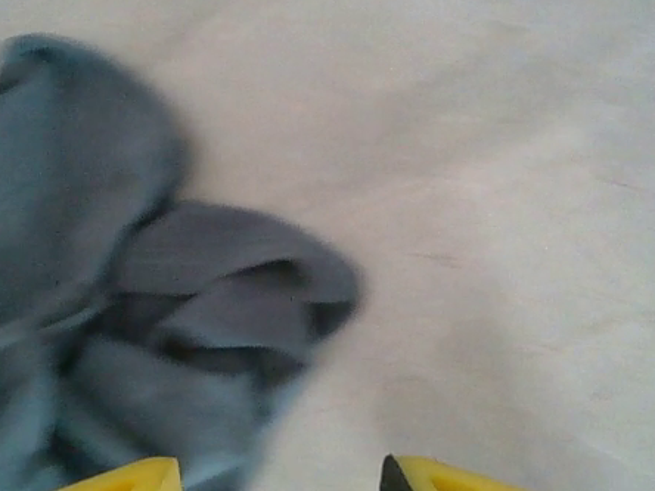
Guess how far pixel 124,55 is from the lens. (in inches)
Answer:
11.9 inches
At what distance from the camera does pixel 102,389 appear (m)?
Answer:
0.232 meters
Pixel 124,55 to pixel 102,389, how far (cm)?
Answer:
17.7 centimeters
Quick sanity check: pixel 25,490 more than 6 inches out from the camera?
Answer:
yep
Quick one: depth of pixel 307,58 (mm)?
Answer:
278 millimeters
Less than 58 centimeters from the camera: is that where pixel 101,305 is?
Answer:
yep
